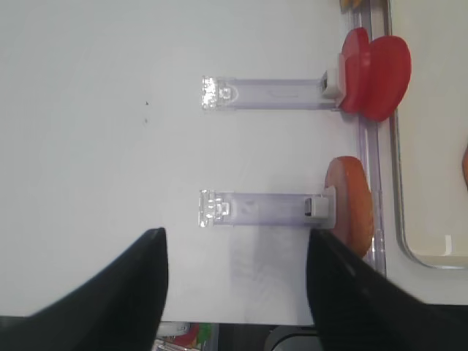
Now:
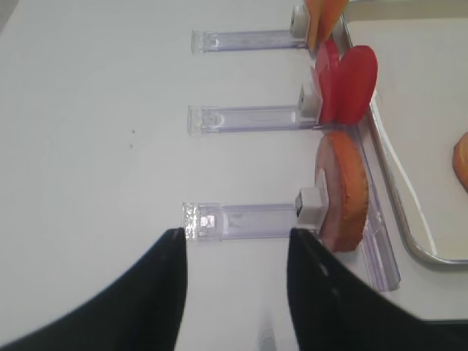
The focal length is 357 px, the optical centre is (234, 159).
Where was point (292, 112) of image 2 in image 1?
[313, 90]
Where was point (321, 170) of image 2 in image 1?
[332, 186]
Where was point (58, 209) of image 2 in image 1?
[85, 188]
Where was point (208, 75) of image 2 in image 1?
[224, 31]
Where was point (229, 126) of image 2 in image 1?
[246, 101]
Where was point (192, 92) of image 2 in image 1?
[207, 54]
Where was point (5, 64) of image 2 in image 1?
out of view
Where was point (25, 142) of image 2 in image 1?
[40, 110]
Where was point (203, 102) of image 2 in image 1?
[219, 69]
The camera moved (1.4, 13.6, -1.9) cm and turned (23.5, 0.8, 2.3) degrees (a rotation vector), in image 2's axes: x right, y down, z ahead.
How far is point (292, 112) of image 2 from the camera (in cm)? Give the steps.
Match in image 1: (313, 90)
Lens distortion: small
With the camera's turn undone = (313, 90) rotated by (-23.5, -0.8, -2.3) degrees = (308, 235)
Disparity in y = 235 - 112 = 123 px
Pixels from centre = 235 - 159 = 76 px
Depth = (focal length × move down - pixels from centre × move ahead) / disparity = (357 × 13.6 - 76 × (-1.9)) / 123 = (4855.2 - (-144.4)) / 123 = 4999.6 / 123 = 40.6 cm
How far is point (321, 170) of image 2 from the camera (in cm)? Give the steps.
Match in image 1: (332, 186)
Lens distortion: small
With the camera's turn undone = (332, 186) rotated by (-23.5, -0.8, -2.3) degrees = (343, 342)
Disparity in y = 342 - 170 = 172 px
Pixels from centre = 342 - 159 = 183 px
Depth = (focal length × move down - pixels from centre × move ahead) / disparity = (357 × 13.6 - 183 × (-1.9)) / 172 = (4855.2 - (-347.7)) / 172 = 5202.9 / 172 = 30.2 cm
